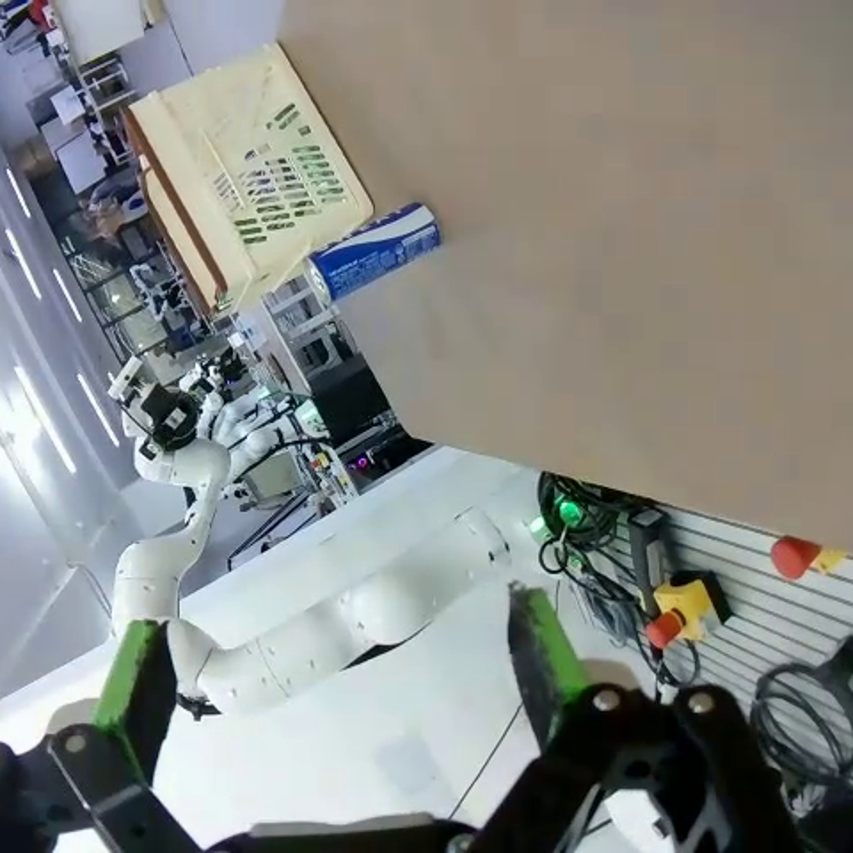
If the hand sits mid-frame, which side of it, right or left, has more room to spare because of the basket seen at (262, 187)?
right
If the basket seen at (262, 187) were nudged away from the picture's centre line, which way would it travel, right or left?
left
